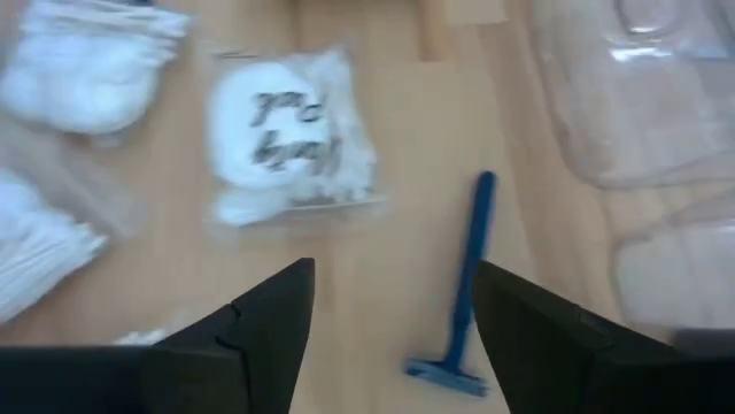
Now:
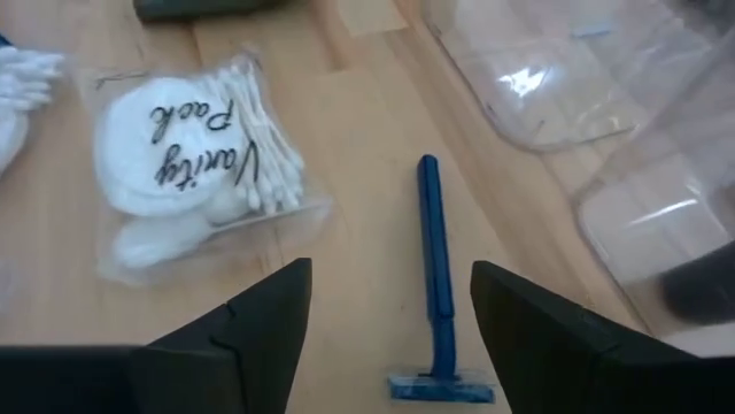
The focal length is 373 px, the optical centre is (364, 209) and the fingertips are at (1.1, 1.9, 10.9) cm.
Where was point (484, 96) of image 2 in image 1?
[563, 118]
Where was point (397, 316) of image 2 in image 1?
[424, 309]
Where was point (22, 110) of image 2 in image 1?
[154, 68]
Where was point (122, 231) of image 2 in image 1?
[222, 194]
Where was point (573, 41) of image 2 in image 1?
[683, 62]
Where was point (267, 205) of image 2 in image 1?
[337, 194]
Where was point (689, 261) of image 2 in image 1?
[710, 328]
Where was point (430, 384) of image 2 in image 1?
[438, 372]
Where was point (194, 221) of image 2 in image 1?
[279, 197]
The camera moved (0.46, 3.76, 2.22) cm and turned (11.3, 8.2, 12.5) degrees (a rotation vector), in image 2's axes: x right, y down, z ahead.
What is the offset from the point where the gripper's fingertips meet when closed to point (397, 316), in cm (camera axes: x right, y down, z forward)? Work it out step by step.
Match in image 1: (424, 309)
Lens distortion: small
With the camera's turn undone = (424, 309) rotated by (-11.3, -8.2, -12.5) degrees = (402, 379)
Parallax in y = 379 - 316 = 63 px
Pixels from centre = 379 - 209 = 170 px
Depth = (focal length * move down - pixels from centre * move ahead) / parallax = (373 * 3.76 - 170 * 2.22) / 63 = (1402.48 - 377.4) / 63 = 1025.08 / 63 = 16.3 cm
Right of the camera = (x - centre x) * depth / focal length = (397 - 364) * 16.3 / 373 = 1.4 cm
Down from the camera = (y - centre y) * depth / focal length = (316 - 209) * 16.3 / 373 = 4.7 cm
Offset = (right, down, depth) - fingertips = (1.4, 4.7, 16.3) - (1.1, 1.9, 10.9) = (0.3, 2.8, 5.4) cm
Between the fingers? no
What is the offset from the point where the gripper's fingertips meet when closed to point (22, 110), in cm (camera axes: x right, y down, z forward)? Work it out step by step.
Match in image 1: (154, 68)
Lens distortion: small
With the camera's turn undone = (154, 68) rotated by (-11.3, -8.2, -12.5) degrees = (69, 193)
Parallax in y = 193 - 110 = 83 px
Pixels from centre = 193 - 209 = -16 px
Depth = (focal length * move down - pixels from centre * move ahead) / parallax = (373 * 3.76 - (-16) * 2.22) / 83 = (1402.48 - (-35.52)) / 83 = 1438 / 83 = 17.3 cm
Right of the camera: about -16.1 cm
Down from the camera: about -4.6 cm
Offset = (right, down, depth) - fingertips = (-16.1, -4.6, 17.3) - (1.1, 1.9, 10.9) = (-17.2, -6.5, 6.4) cm
Between the fingers? no
